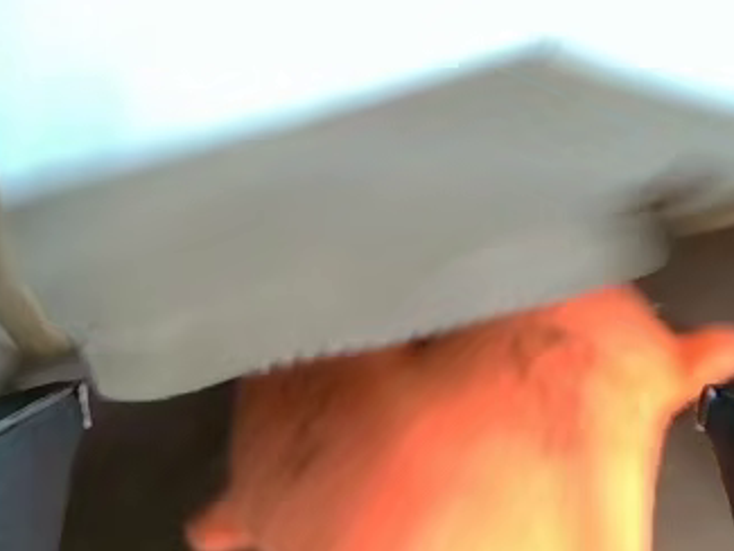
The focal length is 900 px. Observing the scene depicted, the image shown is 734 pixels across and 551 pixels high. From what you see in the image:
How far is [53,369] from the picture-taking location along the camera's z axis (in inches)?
4.38

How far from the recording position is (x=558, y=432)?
0.142 meters

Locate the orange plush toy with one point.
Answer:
(497, 504)

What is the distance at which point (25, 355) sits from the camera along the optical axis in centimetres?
11.3

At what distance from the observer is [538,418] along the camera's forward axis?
14.3 cm

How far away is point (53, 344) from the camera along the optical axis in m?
0.111

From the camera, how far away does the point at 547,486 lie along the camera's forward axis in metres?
0.140
